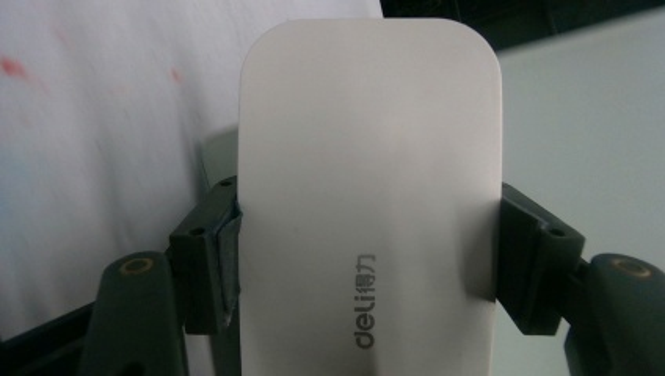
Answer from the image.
point (439, 82) vs point (275, 16) closest: Point (439, 82)
camera depth of point (71, 77): 8 centimeters
distance camera to point (396, 353): 8 centimeters
